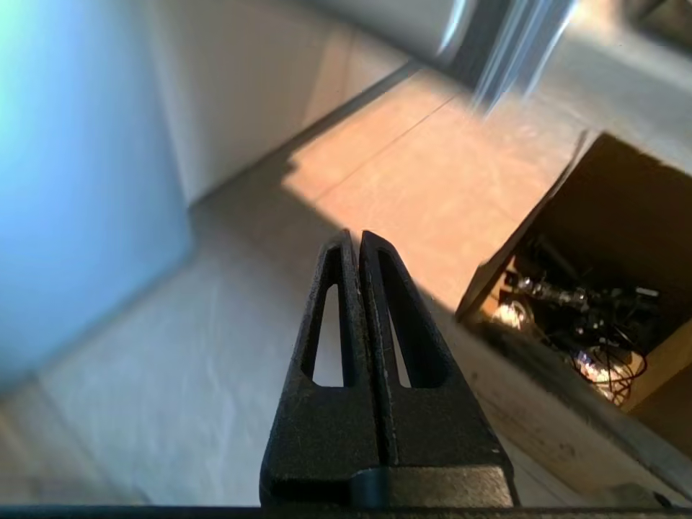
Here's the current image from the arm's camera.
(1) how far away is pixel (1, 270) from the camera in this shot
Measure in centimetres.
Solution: 74.1 cm
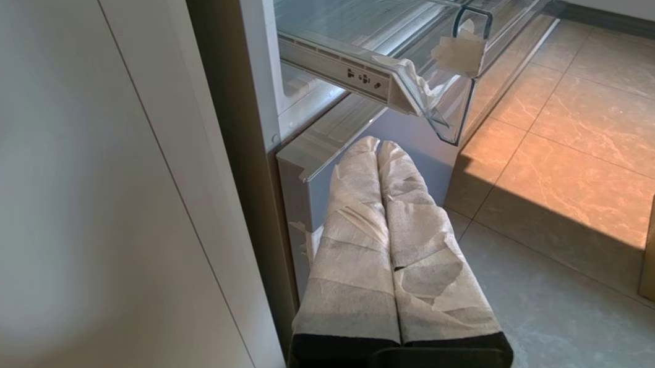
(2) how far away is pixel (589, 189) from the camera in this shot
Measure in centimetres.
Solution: 148.4 cm
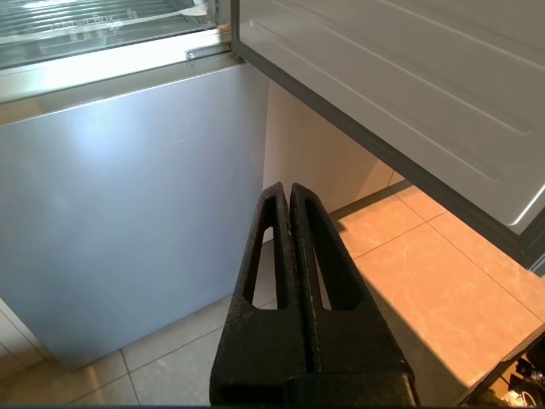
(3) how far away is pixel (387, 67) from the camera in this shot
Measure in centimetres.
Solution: 41.4 cm
